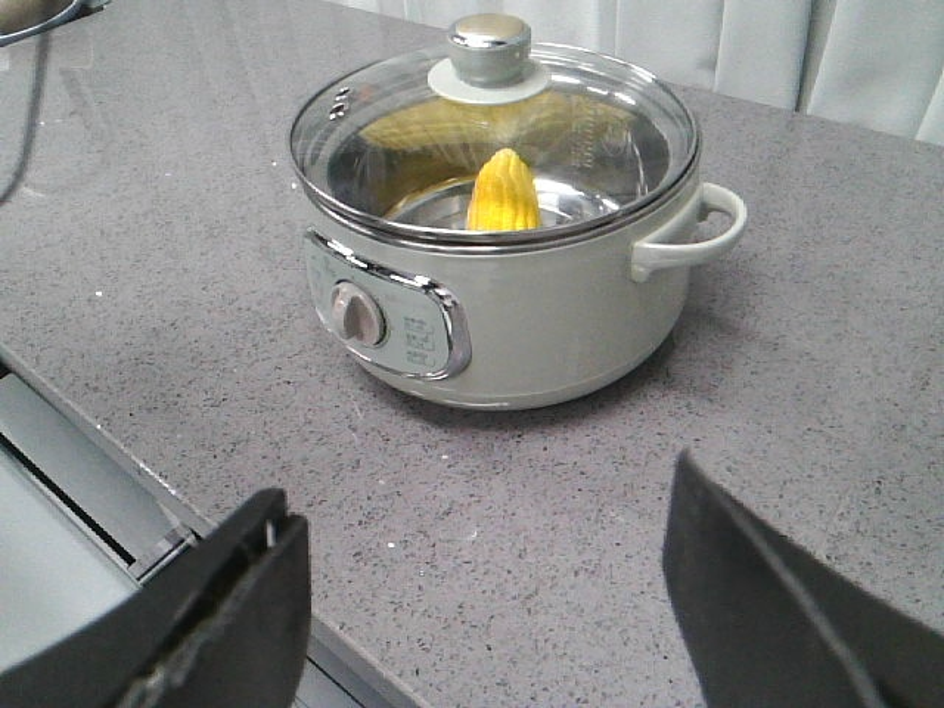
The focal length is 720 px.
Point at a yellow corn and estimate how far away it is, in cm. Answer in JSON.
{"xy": [503, 205], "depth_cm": 46.1}
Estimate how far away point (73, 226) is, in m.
0.648
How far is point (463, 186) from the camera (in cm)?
54.0
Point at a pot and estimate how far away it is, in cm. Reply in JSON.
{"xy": [525, 317], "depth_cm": 37.6}
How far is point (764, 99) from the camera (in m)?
0.726
